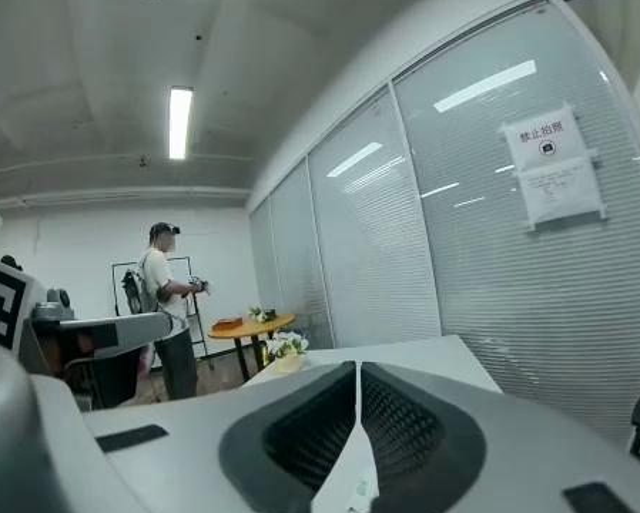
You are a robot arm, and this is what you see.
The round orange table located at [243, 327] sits 2.4 m from the camera.
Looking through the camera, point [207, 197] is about 4.1 m away.
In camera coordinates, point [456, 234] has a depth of 1.0 m.
